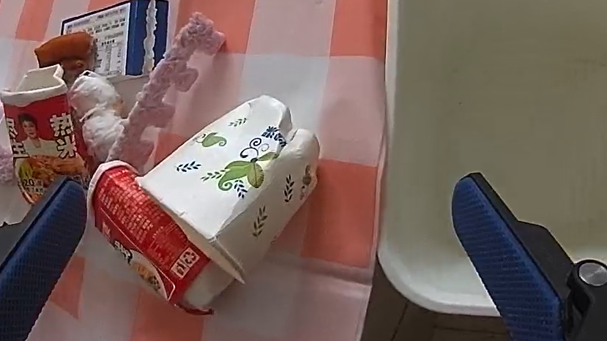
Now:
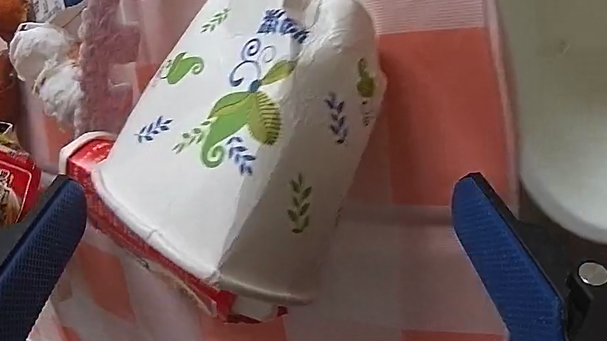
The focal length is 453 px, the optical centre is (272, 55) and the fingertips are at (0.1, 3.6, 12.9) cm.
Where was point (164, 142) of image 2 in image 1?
[195, 174]
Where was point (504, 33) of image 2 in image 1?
[386, 173]
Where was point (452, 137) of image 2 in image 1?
[344, 224]
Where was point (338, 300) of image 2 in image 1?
[247, 313]
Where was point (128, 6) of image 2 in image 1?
[171, 92]
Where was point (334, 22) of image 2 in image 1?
[301, 142]
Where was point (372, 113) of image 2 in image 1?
[305, 194]
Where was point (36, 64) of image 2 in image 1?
[88, 103]
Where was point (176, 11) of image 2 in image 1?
[200, 106]
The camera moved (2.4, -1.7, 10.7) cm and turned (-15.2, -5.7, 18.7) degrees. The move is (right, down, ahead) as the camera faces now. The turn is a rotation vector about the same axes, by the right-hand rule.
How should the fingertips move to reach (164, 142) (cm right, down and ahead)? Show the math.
Same point in image 1: (195, 174)
Lens distortion: small
With the camera's turn undone = (195, 174) rotated by (15.2, 5.7, -18.7) degrees = (263, 63)
Parallax in x = 263 - 164 = 99 px
Pixels from centre = 263 - 272 = -9 px
Depth = (focal length * move right - pixels from centre * move ahead) / parallax = (453 * 2.4 - (-9) * 10.7) / 99 = (1087.2 - (-96.3)) / 99 = 1183.5 / 99 = 12.0 cm
Right of the camera = (x - centre x) * depth / focal length = (164 - 272) * 12.0 / 453 = -2.9 cm
Down from the camera = (y - centre y) * depth / focal length = (142 - 55) * 12.0 / 453 = 2.3 cm
Offset = (right, down, depth) - fingertips = (-2.9, 2.3, 12.0) - (0.1, 3.6, 12.9) = (-3.0, -1.3, -0.9) cm
Is that point where the fingertips would close? maybe
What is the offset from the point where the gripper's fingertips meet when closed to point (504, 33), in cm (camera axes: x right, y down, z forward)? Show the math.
Same point in image 1: (386, 173)
Lens distortion: too large to triangulate
Estimated depth ~ 10.9 cm
Right of the camera ~ 6.2 cm
Down from the camera ~ -0.6 cm
Offset = (right, down, depth) - fingertips = (6.2, -0.6, 10.9) - (0.1, 3.6, 12.9) = (6.1, -4.2, -2.0) cm
Is that point where the fingertips would close? no
